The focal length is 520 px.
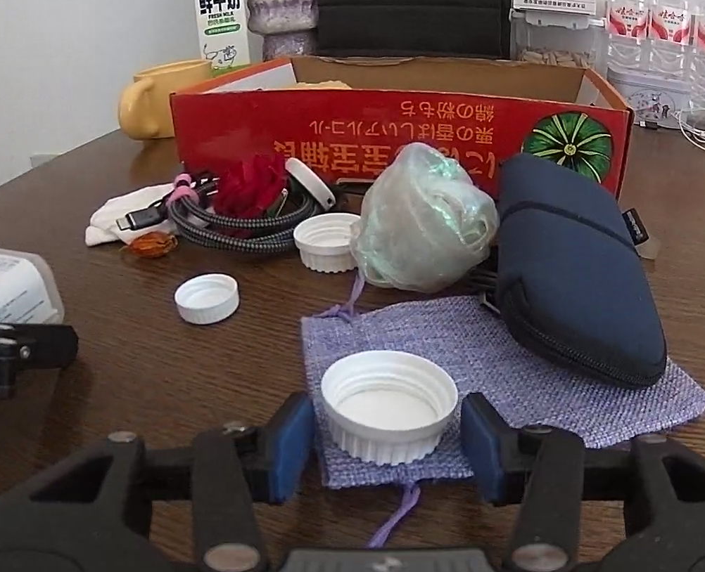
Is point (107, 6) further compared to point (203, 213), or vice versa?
point (107, 6)

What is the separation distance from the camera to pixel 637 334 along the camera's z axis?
0.165 m

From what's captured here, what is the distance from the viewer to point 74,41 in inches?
38.88

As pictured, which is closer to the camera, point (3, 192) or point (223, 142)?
point (223, 142)

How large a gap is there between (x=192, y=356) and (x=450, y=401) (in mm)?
122

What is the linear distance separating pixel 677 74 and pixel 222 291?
64.8 centimetres

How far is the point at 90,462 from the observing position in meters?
0.079

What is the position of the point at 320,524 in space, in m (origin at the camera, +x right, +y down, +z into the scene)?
(-0.010, 0.070, 0.142)

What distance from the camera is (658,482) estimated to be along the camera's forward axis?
0.225 ft

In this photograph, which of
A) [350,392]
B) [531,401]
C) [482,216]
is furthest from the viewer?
[482,216]

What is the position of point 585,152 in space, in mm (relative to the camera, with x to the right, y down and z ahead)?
(144, -84, 297)

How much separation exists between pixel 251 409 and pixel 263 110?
23.2cm

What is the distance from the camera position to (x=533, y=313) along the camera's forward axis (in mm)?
167

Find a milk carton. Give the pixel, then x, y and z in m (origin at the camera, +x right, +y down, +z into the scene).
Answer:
(221, 10), at (-0.192, -0.390, 0.655)

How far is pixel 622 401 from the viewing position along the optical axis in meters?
0.162

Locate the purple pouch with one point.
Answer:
(501, 393)

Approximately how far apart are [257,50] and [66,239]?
0.545 meters

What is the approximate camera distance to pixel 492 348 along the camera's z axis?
19.4 cm

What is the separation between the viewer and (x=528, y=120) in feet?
0.978

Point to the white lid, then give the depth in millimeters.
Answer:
[388,412], 142 millimeters
